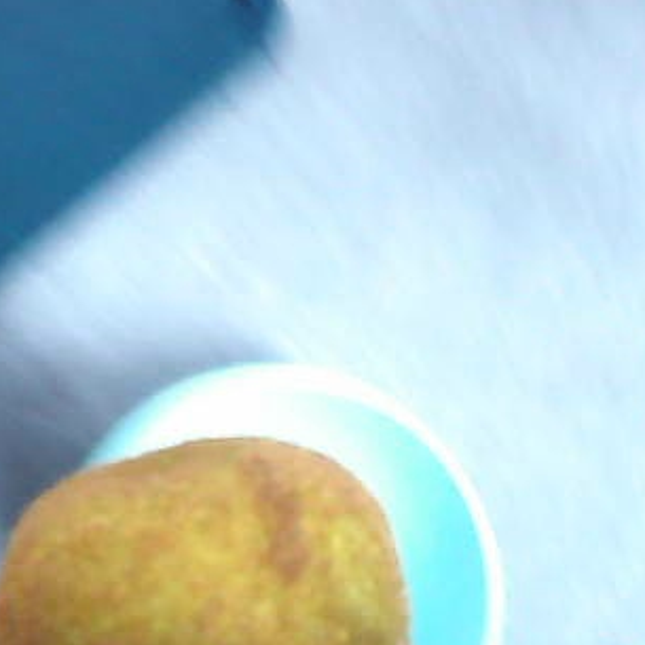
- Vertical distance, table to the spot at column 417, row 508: 4cm.
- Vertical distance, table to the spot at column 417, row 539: 4cm.
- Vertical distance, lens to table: 29cm.
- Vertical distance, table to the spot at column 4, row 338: 0cm.
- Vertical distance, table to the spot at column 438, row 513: 4cm.
